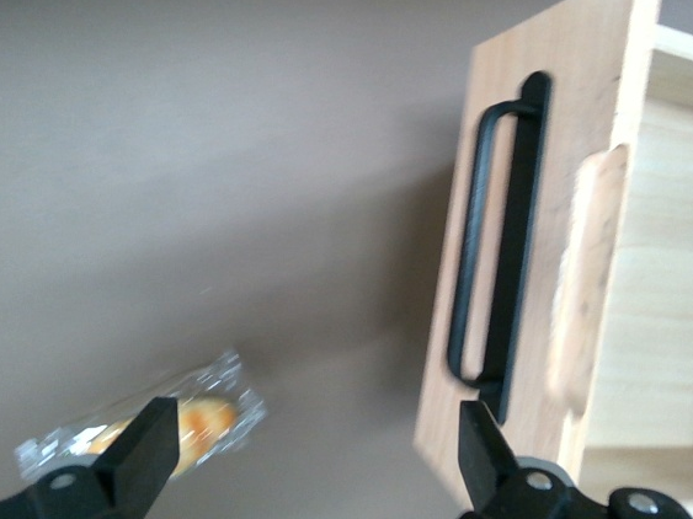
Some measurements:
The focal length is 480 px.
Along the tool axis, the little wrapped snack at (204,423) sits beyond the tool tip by 10.7 inches.
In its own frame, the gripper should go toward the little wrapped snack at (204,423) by 5.0 inches to the left and 7.2 inches down.
